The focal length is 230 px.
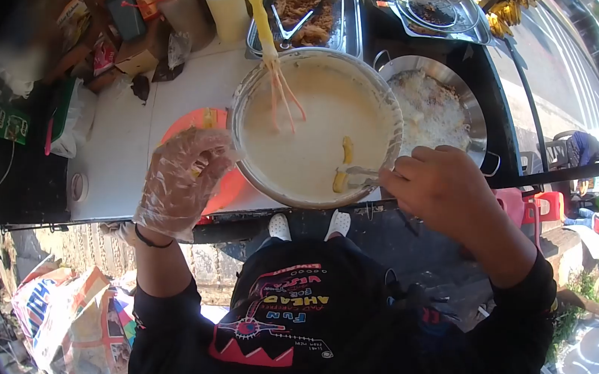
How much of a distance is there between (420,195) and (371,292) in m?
0.174

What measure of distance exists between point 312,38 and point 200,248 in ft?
4.590

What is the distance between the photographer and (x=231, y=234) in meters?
1.029

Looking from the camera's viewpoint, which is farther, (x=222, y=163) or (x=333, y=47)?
(x=333, y=47)

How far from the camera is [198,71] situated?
1.570 ft

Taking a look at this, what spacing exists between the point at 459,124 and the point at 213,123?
73.7 centimetres

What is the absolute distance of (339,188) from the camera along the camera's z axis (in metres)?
0.406

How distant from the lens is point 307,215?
1.426 m

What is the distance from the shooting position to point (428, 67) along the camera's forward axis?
0.533m

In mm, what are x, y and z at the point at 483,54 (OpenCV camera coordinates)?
(675, -521, 550)

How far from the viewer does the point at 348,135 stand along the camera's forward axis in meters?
0.415

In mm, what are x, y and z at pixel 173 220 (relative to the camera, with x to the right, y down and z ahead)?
(-139, 35, 224)

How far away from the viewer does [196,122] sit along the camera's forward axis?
446 mm

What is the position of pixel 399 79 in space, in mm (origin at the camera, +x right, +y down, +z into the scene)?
(309, -348, 624)

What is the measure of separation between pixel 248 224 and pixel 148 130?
0.722 metres

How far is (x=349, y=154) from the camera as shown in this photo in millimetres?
413

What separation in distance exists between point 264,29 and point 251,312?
0.418 metres

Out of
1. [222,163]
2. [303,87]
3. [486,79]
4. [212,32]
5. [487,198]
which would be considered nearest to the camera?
[487,198]

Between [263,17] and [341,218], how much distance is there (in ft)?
4.011

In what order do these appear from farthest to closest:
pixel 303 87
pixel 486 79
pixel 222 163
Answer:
pixel 486 79, pixel 303 87, pixel 222 163

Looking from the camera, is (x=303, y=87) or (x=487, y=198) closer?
(x=487, y=198)

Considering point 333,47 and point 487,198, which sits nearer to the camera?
point 487,198

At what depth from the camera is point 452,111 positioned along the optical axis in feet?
2.031
